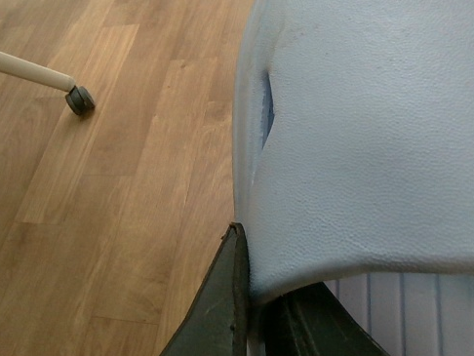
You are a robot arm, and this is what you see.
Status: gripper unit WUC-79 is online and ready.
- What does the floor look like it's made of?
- It looks like wood or wood-effect planks.
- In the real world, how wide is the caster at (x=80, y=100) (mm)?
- Around 48 millimeters
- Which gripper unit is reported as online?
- WUC-79
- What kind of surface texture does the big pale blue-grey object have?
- A fine, pebbled, leather-like grain
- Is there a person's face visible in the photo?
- No, there isn't.
